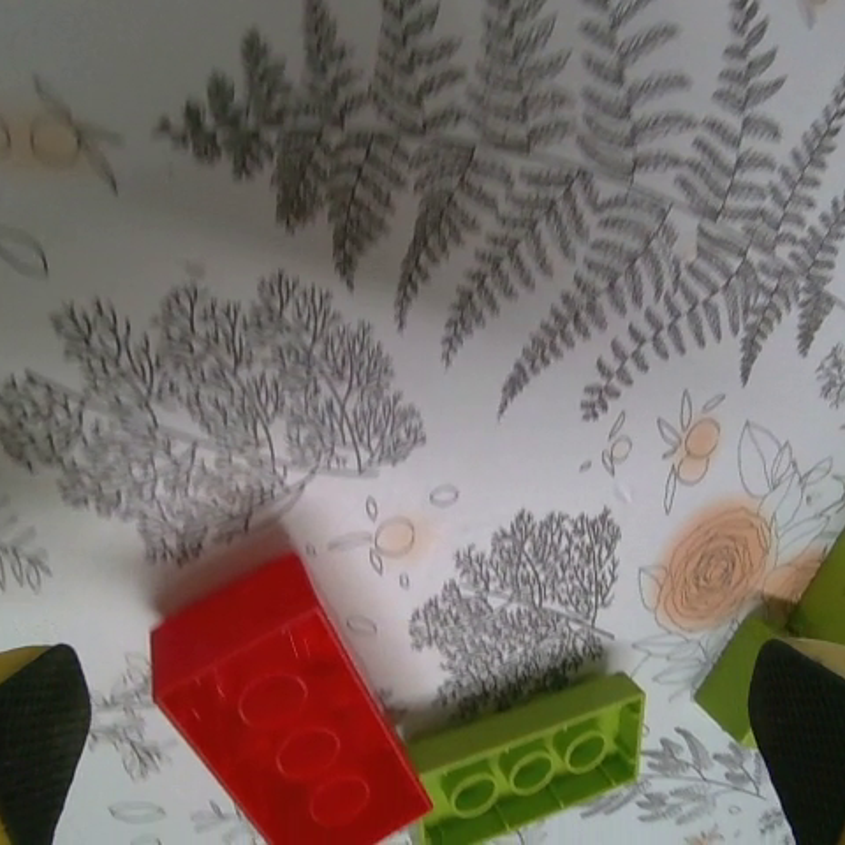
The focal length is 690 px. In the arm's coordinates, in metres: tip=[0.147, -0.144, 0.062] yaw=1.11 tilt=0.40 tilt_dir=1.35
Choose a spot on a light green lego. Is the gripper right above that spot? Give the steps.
Light green lego: at (497, 773)
Going straight down, the gripper lands at: (317, 510)
Offset right in the picture ~ 0.040 m
Offset up in the picture ~ -0.080 m
Picture right, in the arm's axes = (cos(yaw), sin(yaw)) = (cos(1.11), sin(1.11)) = (0.445, 0.896)
Picture up, in the arm's axes = (-sin(yaw), cos(yaw)) = (-0.896, 0.445)
Move = offset right * picture right + offset up * picture up = 0.040 * (0.445, 0.896) + (-0.080) * (-0.896, 0.445) = (0.089, 0.000) m
New position = tip + move = (0.147, -0.144) + (0.089, 0.000) = (0.236, -0.144) m
Length of the move = sqrt(0.089**2 + 0.000**2) = 0.089 m
Lined up (within 0.02 m)? 0.089 >= 0.02, so no
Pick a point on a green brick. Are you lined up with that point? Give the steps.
Green brick: at (724, 690)
Going straight down, the gripper lands at: (317, 510)
Offset right in the picture ~ 0.116 m
Offset up in the picture ~ -0.081 m
Picture right, in the arm's axes = (cos(yaw), sin(yaw)) = (cos(1.11), sin(1.11)) = (0.445, 0.896)
Picture up, in the arm's axes = (-sin(yaw), cos(yaw)) = (-0.896, 0.445)
Move = offset right * picture right + offset up * picture up = 0.116 * (0.445, 0.896) + (-0.081) * (-0.896, 0.445) = (0.124, 0.068) m
New position = tip + move = (0.147, -0.144) + (0.124, 0.068) = (0.271, -0.076) m
Length of the move = sqrt(0.124**2 + 0.068**2) = 0.141 m
Lined up (within 0.02 m)? 0.141 >= 0.02, so no
